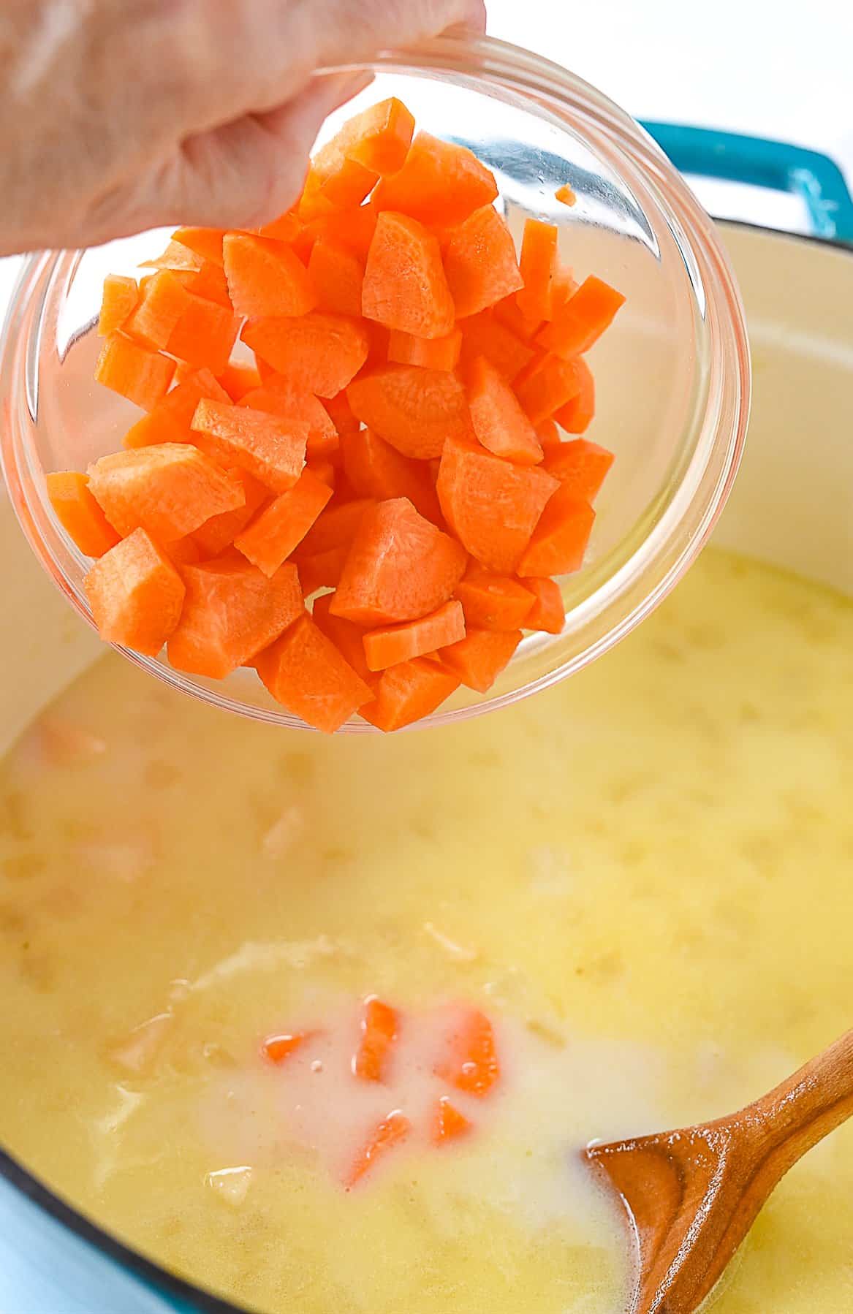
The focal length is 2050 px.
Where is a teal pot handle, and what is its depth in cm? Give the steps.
Pixel: (764, 171)
Edge pixels: (645, 123), (851, 205)
Size in pixels = sqrt((851 - 645)^2 + (205 - 123)^2) = 222 px
Actual size: about 5.9 cm
Depth = focal length * actual size / size in pixels = 2050 * 5.9 / 222 = 54.5 cm
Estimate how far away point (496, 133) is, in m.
0.48
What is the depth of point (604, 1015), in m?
0.48
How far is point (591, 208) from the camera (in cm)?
47.7
